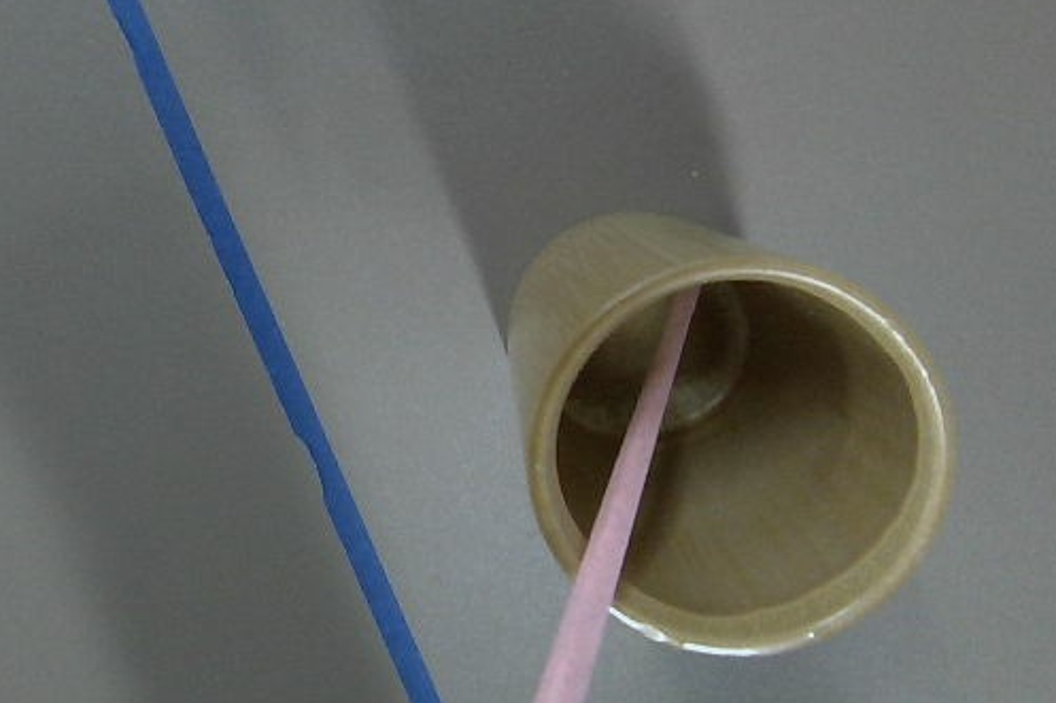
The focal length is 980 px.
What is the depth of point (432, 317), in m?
0.325
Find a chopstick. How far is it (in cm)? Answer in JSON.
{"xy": [629, 487], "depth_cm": 21.3}
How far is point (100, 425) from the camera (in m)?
0.340
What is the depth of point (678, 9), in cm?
30.6
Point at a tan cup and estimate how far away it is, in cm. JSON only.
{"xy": [549, 330], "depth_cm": 22.0}
